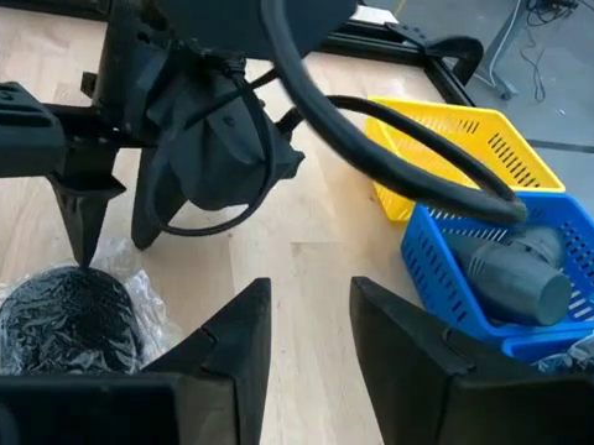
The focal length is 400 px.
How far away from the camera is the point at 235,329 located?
7.2 centimetres

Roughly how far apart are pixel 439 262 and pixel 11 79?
0.38 metres

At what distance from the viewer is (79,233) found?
209mm

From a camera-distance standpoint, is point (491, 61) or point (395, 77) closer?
point (395, 77)

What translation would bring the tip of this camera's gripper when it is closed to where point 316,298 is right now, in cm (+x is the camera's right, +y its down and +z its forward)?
(1.0, 3.4, 16.9)

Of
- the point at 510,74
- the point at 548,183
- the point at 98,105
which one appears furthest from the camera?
the point at 510,74

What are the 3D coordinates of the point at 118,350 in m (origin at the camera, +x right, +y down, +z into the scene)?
(-0.097, 0.069, 0.209)

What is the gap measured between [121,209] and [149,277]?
0.201ft

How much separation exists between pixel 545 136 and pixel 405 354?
9.460 feet

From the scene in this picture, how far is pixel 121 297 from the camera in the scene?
0.759 feet

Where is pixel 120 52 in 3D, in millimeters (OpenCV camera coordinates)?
(-81, -78, 177)

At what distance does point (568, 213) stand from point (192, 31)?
0.34m

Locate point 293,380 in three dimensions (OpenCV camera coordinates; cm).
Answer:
(-0.2, 9.4, 23.7)

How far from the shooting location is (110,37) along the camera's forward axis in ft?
0.58

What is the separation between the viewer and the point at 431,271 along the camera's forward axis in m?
0.28

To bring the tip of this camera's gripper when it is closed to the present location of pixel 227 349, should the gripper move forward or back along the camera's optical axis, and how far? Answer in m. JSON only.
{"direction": "back", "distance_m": 0.045}

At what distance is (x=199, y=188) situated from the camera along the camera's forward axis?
180 mm

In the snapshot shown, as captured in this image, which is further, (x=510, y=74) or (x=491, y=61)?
(x=510, y=74)

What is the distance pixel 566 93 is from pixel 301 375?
11.688 ft

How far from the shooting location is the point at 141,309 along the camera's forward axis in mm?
237

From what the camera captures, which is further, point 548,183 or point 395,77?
point 395,77

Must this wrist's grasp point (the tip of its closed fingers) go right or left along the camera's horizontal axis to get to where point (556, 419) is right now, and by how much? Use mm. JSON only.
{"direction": "right", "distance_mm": 22}

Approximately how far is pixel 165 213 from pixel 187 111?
88 mm

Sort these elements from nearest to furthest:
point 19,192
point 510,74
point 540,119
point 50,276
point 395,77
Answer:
point 50,276 → point 19,192 → point 395,77 → point 540,119 → point 510,74

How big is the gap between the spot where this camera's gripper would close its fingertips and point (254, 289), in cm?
2.0

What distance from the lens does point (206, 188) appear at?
17.9cm

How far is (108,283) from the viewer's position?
23.3 centimetres
